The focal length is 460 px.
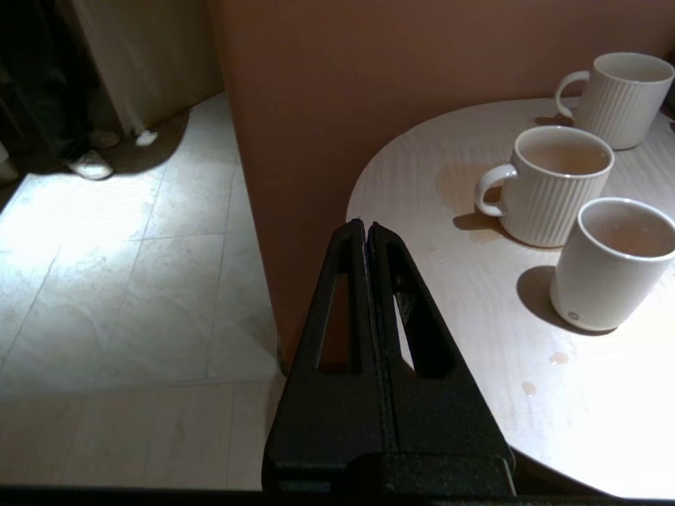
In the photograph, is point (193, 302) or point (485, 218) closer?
point (485, 218)

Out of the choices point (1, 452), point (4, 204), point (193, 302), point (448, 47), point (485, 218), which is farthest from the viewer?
point (4, 204)

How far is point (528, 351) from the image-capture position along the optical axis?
0.415m

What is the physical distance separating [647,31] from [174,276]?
1.367 meters

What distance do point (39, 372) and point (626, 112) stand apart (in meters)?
1.511

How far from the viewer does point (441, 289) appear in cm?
47.5

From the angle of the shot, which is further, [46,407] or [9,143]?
[9,143]

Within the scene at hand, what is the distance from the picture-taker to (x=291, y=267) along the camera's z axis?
99.3 cm

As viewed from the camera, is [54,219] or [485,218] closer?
[485,218]

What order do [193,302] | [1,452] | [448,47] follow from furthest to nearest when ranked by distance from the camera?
[193,302]
[1,452]
[448,47]

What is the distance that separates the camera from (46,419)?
3.910ft

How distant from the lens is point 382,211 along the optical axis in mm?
571

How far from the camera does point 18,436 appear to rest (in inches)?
45.85

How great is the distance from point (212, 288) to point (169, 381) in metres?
0.338

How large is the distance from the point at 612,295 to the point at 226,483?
0.978 meters

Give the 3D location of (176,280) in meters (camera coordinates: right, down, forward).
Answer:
(-0.539, 0.093, 1.514)

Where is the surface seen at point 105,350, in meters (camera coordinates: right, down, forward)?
(-0.687, 0.289, 1.333)

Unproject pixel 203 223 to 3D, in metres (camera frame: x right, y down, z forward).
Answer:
(-0.504, -0.111, 1.711)

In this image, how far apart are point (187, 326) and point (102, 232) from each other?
598 millimetres

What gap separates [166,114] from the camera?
7.467 feet

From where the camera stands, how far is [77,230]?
1.704m

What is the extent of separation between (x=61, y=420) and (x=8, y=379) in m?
0.245

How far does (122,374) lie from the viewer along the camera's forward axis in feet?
4.185
